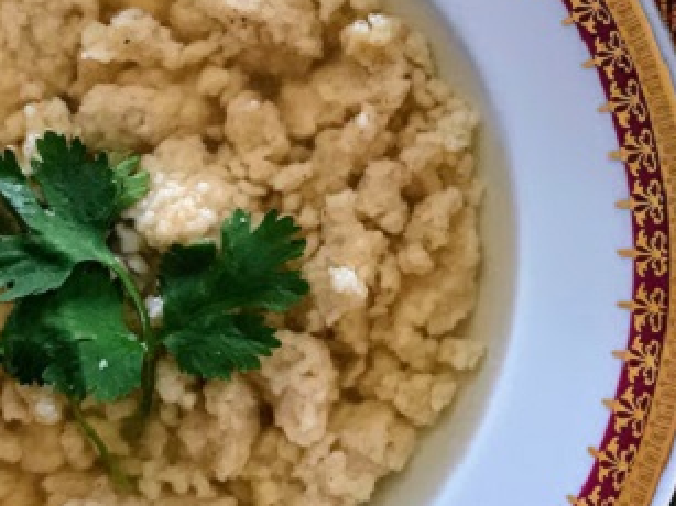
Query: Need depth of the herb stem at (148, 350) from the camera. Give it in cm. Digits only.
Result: 48.1
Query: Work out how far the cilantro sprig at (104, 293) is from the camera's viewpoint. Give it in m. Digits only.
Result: 0.476
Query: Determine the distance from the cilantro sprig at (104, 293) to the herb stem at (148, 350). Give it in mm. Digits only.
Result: 15
